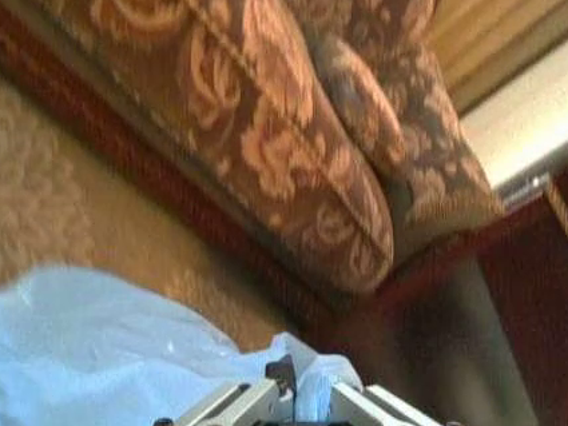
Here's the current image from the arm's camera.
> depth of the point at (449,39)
298.8 centimetres
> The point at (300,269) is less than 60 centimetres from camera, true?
Nope
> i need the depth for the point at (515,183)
236.7 centimetres
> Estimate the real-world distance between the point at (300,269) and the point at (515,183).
160.9 centimetres
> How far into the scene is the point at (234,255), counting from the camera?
119.1 centimetres
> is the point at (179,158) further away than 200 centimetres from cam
Nope
